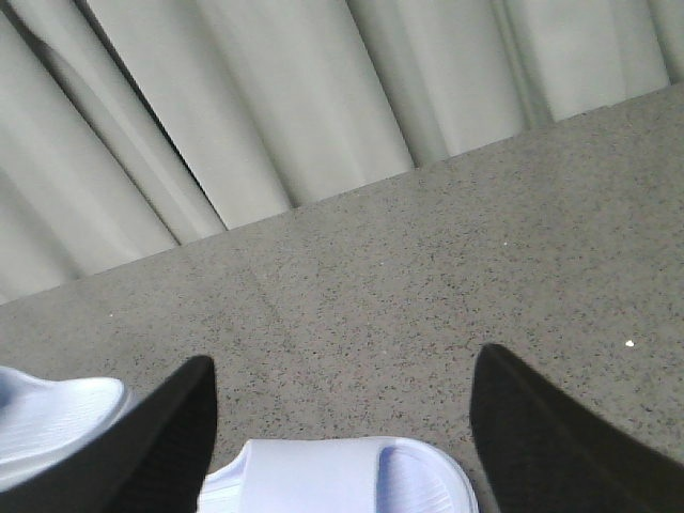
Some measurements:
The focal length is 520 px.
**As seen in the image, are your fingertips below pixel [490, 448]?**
No.

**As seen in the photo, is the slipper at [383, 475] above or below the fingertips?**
The slipper at [383, 475] appears below the fingertips in the photo.

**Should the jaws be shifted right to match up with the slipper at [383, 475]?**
Yes

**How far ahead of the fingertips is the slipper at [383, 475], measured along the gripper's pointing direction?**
13.8 centimetres more.

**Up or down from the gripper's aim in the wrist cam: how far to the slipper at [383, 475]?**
Roughly 15.9 centimetres down.

